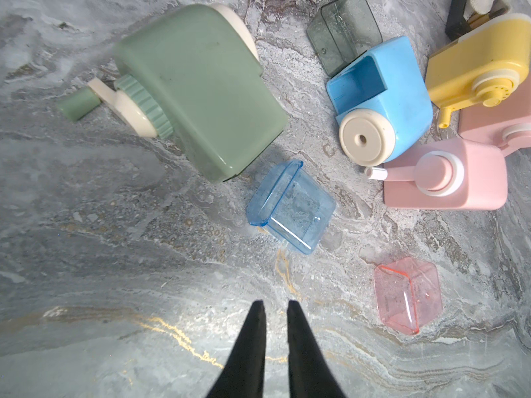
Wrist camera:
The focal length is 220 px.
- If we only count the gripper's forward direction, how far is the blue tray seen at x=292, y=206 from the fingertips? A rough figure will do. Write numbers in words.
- Eight centimetres.
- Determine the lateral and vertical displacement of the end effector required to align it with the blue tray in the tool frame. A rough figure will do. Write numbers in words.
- Right by one centimetre, up by zero centimetres.
